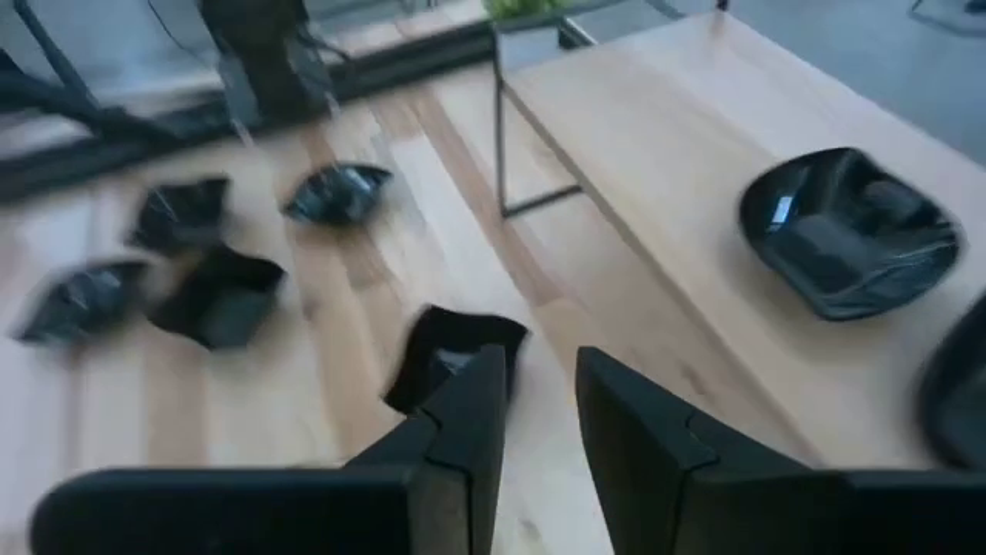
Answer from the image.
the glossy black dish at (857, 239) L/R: Right
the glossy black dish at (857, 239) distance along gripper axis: 4.6 inches
